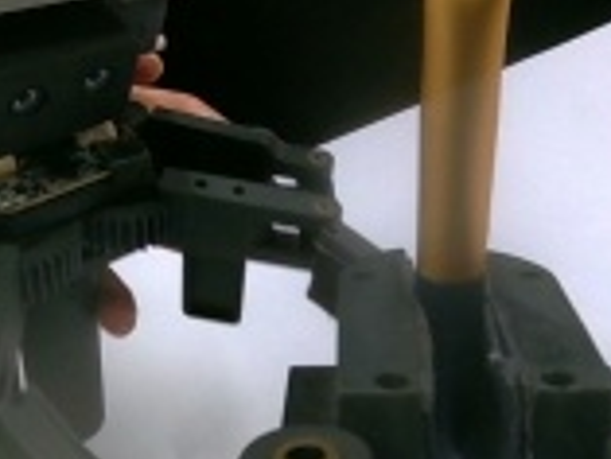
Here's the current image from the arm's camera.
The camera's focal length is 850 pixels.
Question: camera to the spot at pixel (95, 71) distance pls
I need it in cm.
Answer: Approx. 22.3 centimeters.

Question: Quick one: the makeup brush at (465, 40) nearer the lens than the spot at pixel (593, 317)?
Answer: Yes.

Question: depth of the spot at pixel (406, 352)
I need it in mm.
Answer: Approx. 80 millimeters.

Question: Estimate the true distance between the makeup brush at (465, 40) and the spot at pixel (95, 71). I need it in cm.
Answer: Approx. 15.7 centimeters.

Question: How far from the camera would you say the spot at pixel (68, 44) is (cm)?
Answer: Approx. 21.4 centimeters.

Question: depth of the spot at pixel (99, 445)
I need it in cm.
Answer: Approx. 35.8 centimeters.

